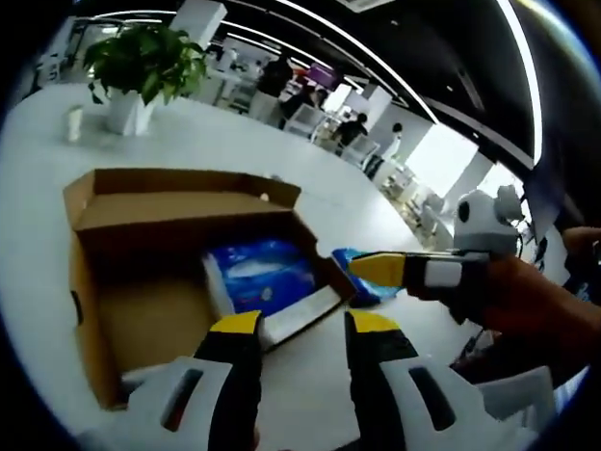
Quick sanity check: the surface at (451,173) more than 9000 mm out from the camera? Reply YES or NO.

NO

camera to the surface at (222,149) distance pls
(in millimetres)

532 mm

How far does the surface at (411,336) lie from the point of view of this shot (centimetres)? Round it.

34 cm

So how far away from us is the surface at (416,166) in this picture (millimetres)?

4735 mm

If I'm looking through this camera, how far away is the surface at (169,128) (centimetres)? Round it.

48 cm

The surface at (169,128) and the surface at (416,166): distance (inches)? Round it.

224 in

